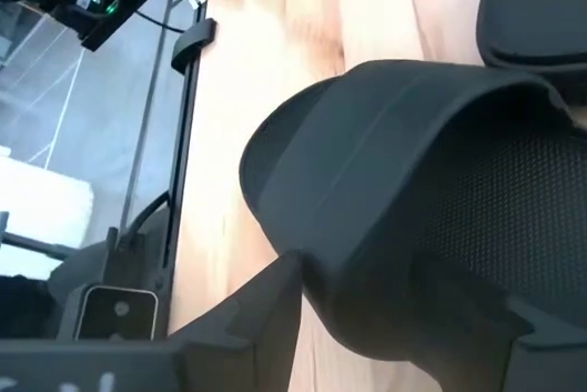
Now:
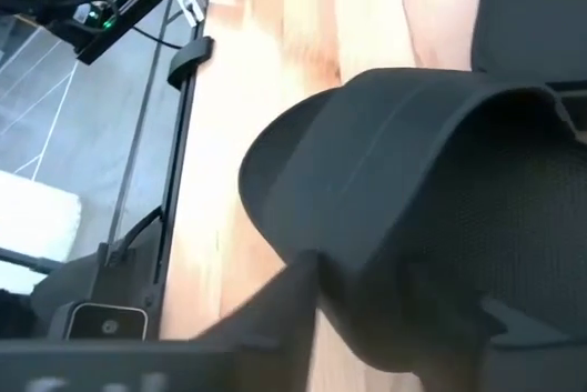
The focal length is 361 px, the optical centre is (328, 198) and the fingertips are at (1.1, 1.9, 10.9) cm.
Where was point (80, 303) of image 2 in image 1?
[92, 286]
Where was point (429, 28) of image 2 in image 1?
[436, 4]
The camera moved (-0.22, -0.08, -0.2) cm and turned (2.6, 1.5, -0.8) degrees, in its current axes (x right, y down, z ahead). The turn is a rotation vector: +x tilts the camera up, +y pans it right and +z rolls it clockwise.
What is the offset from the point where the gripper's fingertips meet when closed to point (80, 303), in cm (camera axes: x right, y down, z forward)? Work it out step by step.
Match in image 1: (92, 286)
Lens distortion: small
With the camera's turn undone = (92, 286) rotated by (-2.6, -1.5, 0.8) degrees = (74, 302)
Disparity in x = 74 - 80 = -6 px, too small to triangulate
Estimated depth ~ 21.7 cm
Right of the camera ~ -15.1 cm
Down from the camera ~ 6.4 cm
From the fingertips = (right, down, depth) - fingertips = (-15.1, 6.4, 21.7) - (1.1, 1.9, 10.9) = (-16.2, 4.5, 10.8) cm
Is that point where the fingertips would close? no
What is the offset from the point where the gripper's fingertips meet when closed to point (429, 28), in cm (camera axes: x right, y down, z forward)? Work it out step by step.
Match in image 1: (436, 4)
Lens distortion: small
With the camera's turn undone = (436, 4) rotated by (-2.6, -1.5, 0.8) degrees = (426, 27)
Disparity in x = 426 - 429 = -3 px, too small to triangulate
Estimated depth ~ 18.6 cm
Right of the camera = (x - centre x) * depth / focal length = (429 - 328) * 18.6 / 361 = 5.2 cm
Down from the camera = (y - centre y) * depth / focal length = (28 - 198) * 18.6 / 361 = -8.8 cm
From the fingertips = (right, down, depth) - fingertips = (5.2, -8.8, 18.6) - (1.1, 1.9, 10.9) = (4.1, -10.7, 7.7) cm
Is that point where the fingertips would close? no
